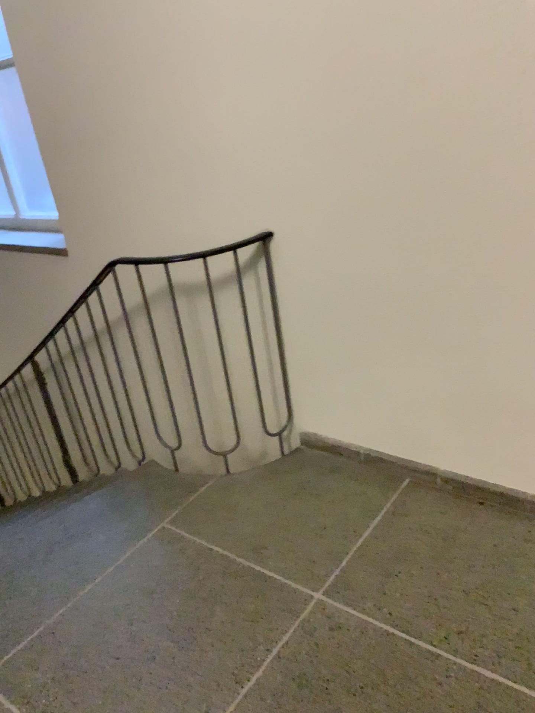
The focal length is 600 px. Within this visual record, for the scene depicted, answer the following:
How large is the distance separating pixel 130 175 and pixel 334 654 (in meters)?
1.96

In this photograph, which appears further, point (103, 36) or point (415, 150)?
point (103, 36)

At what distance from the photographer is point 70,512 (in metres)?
2.33

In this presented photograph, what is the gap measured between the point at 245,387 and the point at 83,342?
1.05 meters

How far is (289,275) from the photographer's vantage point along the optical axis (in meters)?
2.22

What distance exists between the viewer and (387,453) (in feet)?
7.44

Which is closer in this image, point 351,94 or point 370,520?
point 351,94

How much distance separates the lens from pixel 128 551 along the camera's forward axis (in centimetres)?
206

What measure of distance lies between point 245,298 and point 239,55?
2.92ft

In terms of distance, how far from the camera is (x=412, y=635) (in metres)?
1.59

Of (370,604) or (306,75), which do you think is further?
(306,75)

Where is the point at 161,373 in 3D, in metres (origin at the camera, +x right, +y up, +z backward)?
(-0.46, -0.11, -2.62)

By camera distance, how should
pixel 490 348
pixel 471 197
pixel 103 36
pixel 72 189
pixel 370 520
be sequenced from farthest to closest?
pixel 72 189
pixel 103 36
pixel 370 520
pixel 490 348
pixel 471 197

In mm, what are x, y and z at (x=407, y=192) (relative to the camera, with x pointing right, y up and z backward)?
(424, 473, -1801)

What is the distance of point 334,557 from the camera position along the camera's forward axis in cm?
189

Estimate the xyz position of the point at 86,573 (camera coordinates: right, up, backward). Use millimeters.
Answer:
(-600, -751, -1990)

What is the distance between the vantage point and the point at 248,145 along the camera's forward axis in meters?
2.09

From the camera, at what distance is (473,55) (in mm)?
1532

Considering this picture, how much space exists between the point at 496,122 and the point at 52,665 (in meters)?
1.92

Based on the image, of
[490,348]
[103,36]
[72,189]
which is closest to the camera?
[490,348]

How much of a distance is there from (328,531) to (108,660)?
0.78m

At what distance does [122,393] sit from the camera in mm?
2730

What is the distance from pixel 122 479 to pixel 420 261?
5.04 feet
